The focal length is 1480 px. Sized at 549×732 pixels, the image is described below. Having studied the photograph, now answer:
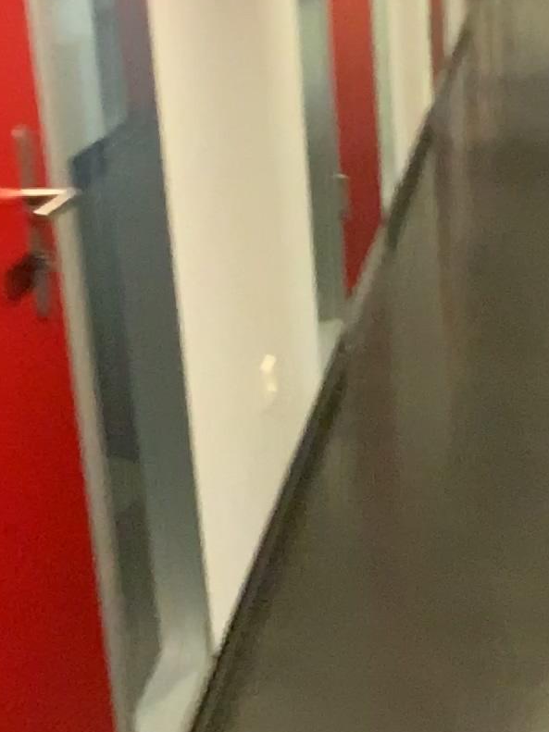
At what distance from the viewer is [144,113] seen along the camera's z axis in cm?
218

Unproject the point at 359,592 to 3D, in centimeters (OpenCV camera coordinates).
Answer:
(16, 44, 292)

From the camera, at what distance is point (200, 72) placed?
96.6 inches

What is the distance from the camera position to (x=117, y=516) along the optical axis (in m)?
2.00

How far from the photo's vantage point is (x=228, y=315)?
264 cm

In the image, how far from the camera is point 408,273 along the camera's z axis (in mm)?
4832

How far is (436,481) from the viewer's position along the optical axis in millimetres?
3360

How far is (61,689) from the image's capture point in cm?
175

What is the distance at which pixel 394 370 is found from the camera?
4.00m

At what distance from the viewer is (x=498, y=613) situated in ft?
9.25

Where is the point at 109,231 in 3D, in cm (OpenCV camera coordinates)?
(-23, -19, 204)
